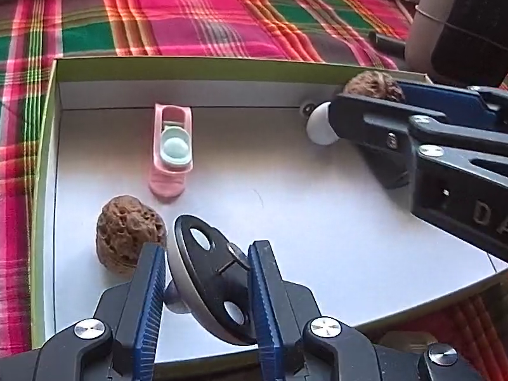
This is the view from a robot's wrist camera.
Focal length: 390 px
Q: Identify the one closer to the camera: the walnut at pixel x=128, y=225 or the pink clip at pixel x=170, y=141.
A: walnut
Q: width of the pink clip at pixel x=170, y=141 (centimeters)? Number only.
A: 1.7
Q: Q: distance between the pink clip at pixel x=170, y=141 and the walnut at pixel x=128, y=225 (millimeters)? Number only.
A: 50
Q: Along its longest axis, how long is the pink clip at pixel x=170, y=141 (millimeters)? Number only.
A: 46
